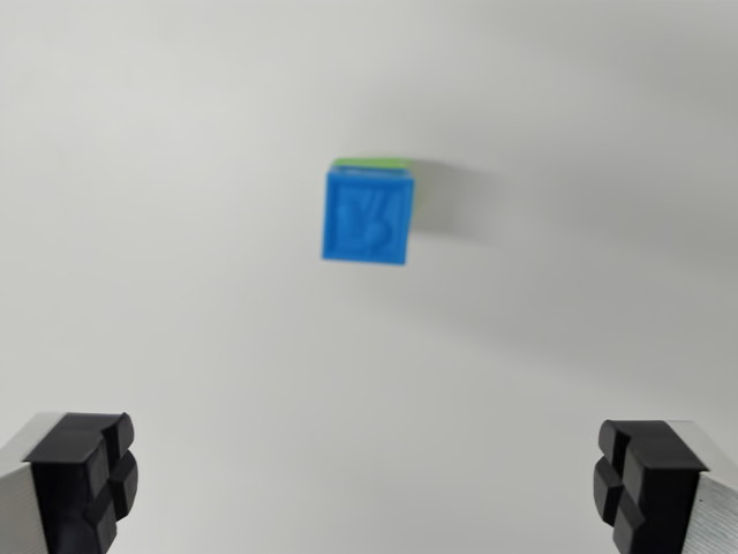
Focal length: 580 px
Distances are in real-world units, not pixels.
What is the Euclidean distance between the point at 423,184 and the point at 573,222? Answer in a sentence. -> Between the point at 423,184 and the point at 573,222, the distance is 123 mm.
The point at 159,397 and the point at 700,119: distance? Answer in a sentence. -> Measured point to point, the point at 159,397 and the point at 700,119 are 487 mm apart.
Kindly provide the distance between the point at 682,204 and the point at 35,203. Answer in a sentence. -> A straight line from the point at 682,204 to the point at 35,203 would be 505 mm long.
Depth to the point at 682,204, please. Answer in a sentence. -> The z-distance from the camera to the point at 682,204 is 460 mm.
